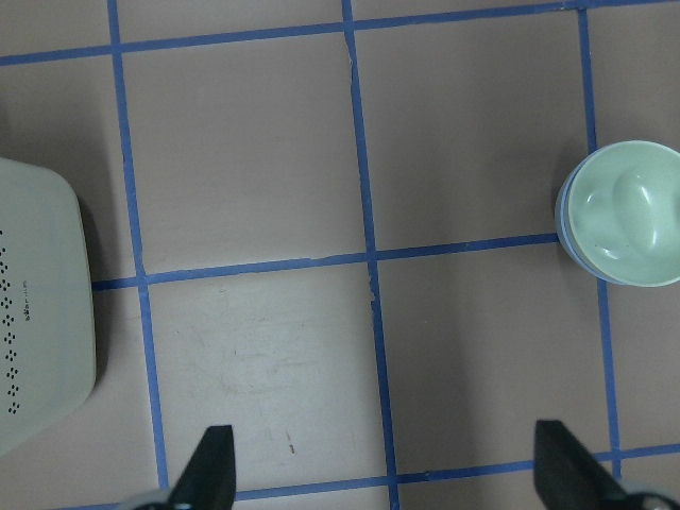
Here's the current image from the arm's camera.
Query: what depth is the spot at pixel [248, 129] at
Report lengths in centimetres. Say it as you would aloud.
Result: fifty-one centimetres
Query: Is the spot at pixel [265, 207] out past 27 centimetres from the camera? True or false?
Result: true
Query: Can you tell how far the spot at pixel [352, 482] is from the camera in centimetres? Say it as you would aloud.
Result: fifty-two centimetres
Query: I want to know how far the spot at pixel [648, 21] is from the camera. Report lengths in centimetres. Say it as you would aloud.
Result: fifty-one centimetres
Query: Does the spot at pixel [412, 143] appear closer to the camera than the spot at pixel [206, 440] in this picture? True or false?
Result: false
Query: What's the distance to the spot at pixel [412, 475] from the camera position in centimetres? Say it as you would aloud.
Result: fifty-two centimetres
Query: Please give distance of the spot at pixel [648, 21] from the spot at pixel [206, 440]. Report lengths in centimetres. Say it as you would aloud.
Result: sixty centimetres
